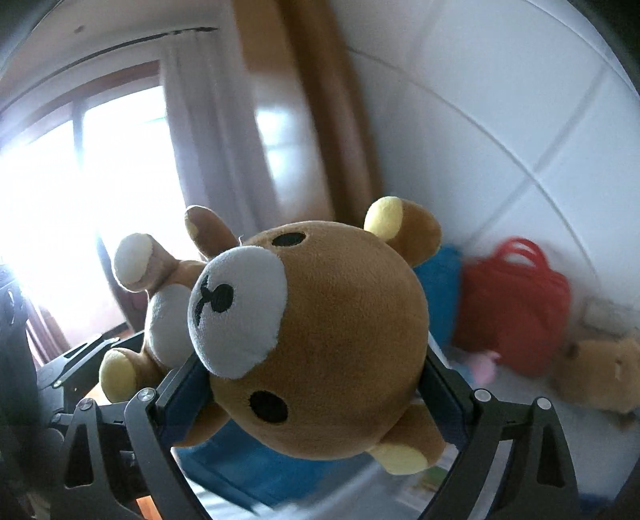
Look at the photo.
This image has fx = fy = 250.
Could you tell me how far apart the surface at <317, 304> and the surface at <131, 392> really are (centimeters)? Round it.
11
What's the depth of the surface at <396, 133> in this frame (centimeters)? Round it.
59
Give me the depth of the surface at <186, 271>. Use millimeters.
125
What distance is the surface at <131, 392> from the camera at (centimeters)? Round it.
8
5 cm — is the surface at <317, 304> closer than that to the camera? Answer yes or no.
no
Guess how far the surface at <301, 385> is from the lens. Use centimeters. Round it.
7
